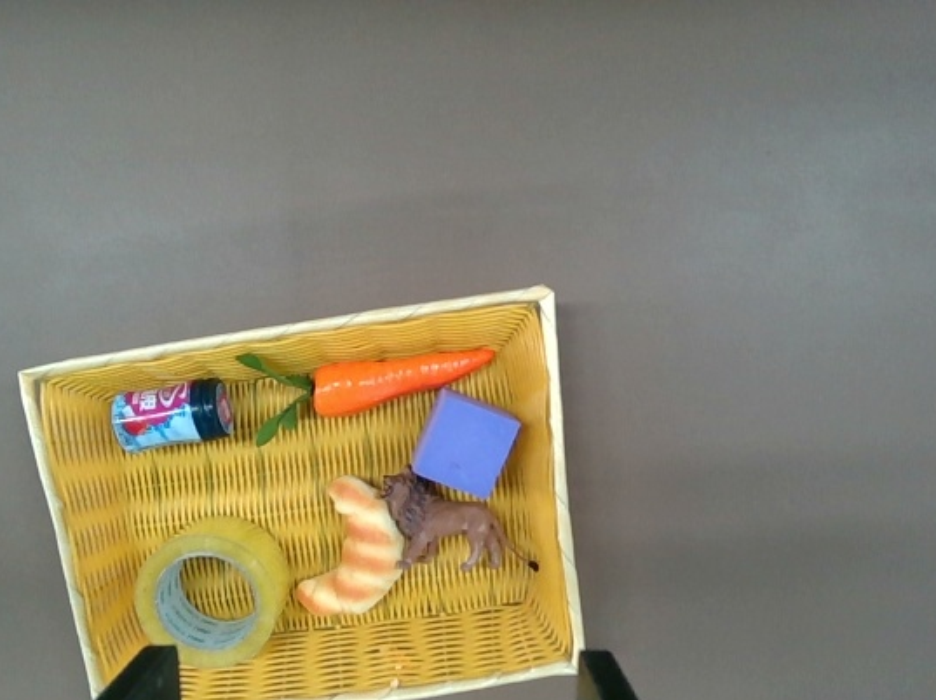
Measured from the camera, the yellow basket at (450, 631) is 54.4 cm away.
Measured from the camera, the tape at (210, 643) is 53.6 cm away.
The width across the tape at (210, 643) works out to 11.6 cm.
